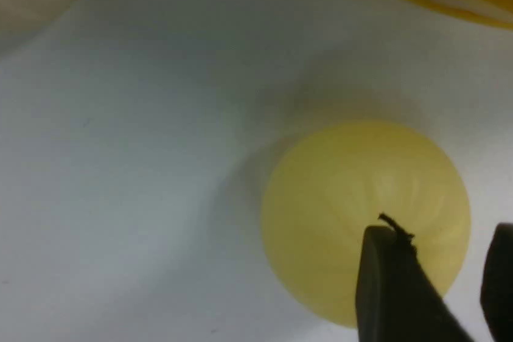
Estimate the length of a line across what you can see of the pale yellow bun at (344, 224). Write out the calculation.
True size ~ 5.5 cm
Edges: (266, 254), (462, 181)
Size in the image = sqrt((462 - 266)**2 + (254 - 181)**2) = 209 px
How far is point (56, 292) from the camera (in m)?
0.160
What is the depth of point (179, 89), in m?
0.147
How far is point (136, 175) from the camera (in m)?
0.152
